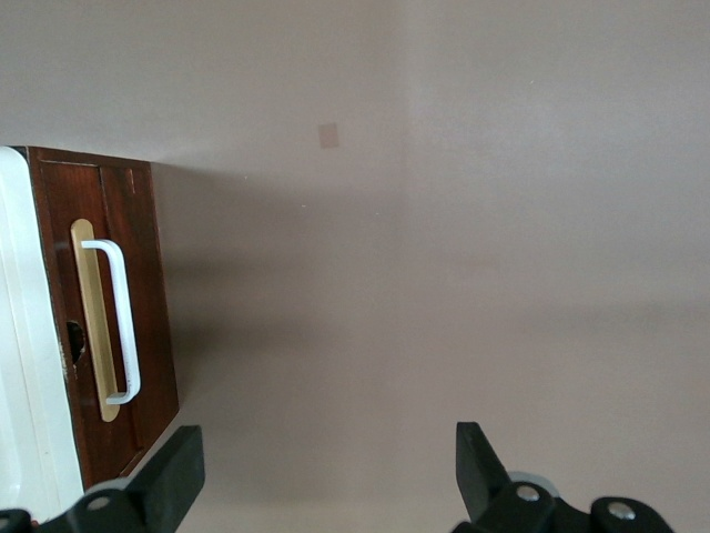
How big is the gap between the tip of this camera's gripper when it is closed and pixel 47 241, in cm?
33.3

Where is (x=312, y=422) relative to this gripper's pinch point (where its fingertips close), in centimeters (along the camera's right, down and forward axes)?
(-5.4, 16.3, 45.6)

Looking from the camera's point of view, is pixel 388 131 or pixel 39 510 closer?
pixel 39 510

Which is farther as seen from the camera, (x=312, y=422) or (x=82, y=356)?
(x=312, y=422)

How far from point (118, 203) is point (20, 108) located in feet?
0.688

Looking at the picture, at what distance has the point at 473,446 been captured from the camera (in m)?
0.126

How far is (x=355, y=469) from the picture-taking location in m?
0.635

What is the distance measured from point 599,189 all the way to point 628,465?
1.345 feet

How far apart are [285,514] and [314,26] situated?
2.233 ft

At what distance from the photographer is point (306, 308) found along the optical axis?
58.4 cm

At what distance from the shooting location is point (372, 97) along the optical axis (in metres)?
0.527

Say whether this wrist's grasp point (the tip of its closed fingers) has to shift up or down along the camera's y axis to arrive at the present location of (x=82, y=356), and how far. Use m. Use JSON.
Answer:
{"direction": "down", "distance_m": 0.027}

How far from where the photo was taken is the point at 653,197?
549 millimetres

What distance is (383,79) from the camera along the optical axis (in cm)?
52.3

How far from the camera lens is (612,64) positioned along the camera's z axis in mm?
517

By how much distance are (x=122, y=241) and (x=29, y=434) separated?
216mm

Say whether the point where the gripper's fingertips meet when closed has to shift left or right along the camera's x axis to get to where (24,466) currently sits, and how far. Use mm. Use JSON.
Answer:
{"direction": "left", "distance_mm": 249}

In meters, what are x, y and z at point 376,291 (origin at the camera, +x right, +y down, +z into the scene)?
(0.024, 0.025, 0.579)

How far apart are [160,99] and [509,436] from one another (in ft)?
2.151

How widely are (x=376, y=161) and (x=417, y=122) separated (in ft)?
0.226

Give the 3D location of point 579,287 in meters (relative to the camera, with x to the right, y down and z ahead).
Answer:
(0.297, 0.019, 0.574)

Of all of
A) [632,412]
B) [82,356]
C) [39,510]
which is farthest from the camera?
[632,412]

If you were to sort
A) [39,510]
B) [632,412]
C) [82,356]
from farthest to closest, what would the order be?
[632,412], [82,356], [39,510]

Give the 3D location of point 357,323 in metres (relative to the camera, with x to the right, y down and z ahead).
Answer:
(-0.001, 0.069, 0.588)

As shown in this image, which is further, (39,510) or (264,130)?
(264,130)

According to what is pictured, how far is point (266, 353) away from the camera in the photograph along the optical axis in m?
0.599

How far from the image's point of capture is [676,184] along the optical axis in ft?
1.788
